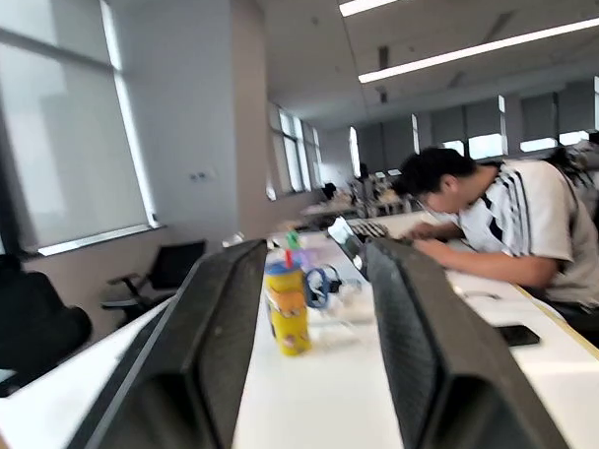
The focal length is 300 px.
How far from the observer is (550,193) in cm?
76.5

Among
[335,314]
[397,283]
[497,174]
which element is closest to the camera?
[397,283]

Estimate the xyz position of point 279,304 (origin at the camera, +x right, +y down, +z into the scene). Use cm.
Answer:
(-4.0, 16.1, 59.2)

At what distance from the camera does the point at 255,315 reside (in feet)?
0.28

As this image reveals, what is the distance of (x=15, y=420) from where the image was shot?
1.906ft

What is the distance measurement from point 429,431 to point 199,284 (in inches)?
2.25

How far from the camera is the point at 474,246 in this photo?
3.294 feet

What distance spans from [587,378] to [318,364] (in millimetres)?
425

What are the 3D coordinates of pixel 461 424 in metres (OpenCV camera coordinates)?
(0.031, 0.038, 0.055)

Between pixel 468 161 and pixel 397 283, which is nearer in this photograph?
pixel 397 283

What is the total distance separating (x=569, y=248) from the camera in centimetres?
73.7

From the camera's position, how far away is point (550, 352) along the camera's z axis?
1.603 feet

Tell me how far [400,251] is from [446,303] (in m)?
0.02

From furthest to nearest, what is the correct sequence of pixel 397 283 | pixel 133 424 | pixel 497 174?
pixel 497 174 → pixel 397 283 → pixel 133 424

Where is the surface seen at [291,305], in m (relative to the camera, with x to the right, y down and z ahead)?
(-0.016, 0.164, 0.593)

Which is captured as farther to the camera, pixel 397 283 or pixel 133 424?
pixel 397 283

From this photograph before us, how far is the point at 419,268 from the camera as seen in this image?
70 millimetres

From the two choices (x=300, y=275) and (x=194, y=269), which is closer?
(x=194, y=269)

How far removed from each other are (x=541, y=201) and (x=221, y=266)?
951 millimetres

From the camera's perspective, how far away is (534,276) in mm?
736

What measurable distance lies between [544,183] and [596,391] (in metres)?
0.57

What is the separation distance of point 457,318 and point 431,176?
102.0cm

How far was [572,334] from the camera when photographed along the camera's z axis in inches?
20.71
